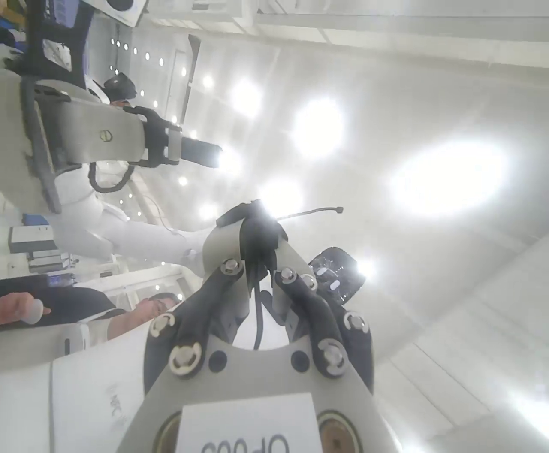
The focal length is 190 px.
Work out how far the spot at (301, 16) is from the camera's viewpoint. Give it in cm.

Relative to the camera, the spot at (301, 16) sits at a depth of 385.2cm.

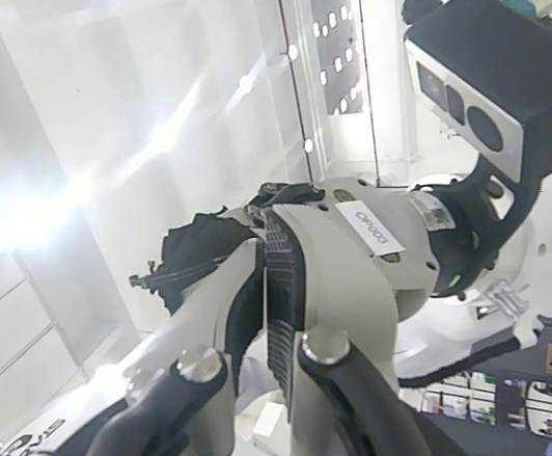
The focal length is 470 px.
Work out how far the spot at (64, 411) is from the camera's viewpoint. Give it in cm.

Relative to the camera, the spot at (64, 411) sits at a depth of 40.9cm.

